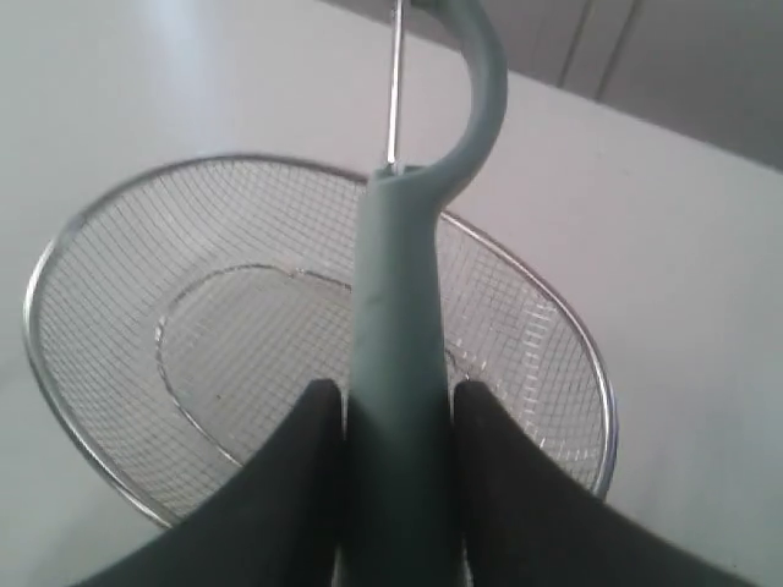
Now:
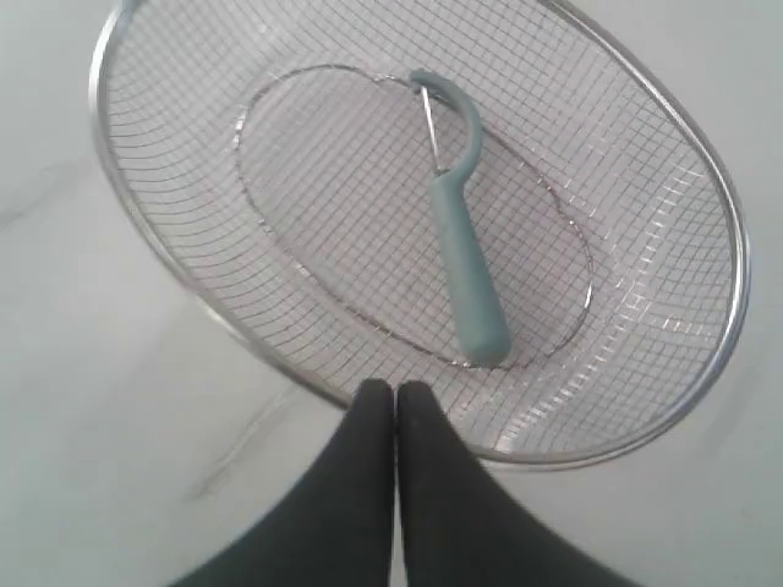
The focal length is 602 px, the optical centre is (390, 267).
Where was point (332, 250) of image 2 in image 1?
[249, 424]
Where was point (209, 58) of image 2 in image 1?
[139, 266]
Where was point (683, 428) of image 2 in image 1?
hidden
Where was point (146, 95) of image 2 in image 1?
[77, 297]
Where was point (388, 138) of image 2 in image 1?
[300, 320]
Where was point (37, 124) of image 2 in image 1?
out of view
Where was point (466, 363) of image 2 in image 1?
hidden
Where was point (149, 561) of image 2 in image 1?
out of view
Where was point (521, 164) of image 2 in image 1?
hidden
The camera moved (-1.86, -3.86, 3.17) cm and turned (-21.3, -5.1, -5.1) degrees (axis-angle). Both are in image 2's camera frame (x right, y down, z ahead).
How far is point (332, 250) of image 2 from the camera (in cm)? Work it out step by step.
Same point in image 1: (249, 424)
Lens distortion: small
With the camera's turn undone = (249, 424) rotated by (21.3, 5.1, 5.1) degrees = (305, 186)
Shift in y = 186 - 250 = -64 px
Pixels from centre = 186 - 267 = -81 px
Depth = (focal length * move down - pixels from centre * move ahead) / shift = (602 * (-3.86) - (-81) * 3.17) / (-64) = (-2323.72 - (-256.77)) / (-64) = -2066.95 / (-64) = 32.3 cm
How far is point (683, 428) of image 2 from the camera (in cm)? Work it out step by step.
Same point in image 1: hidden, so can't triangulate
Depth by eye ~ 29.9 cm
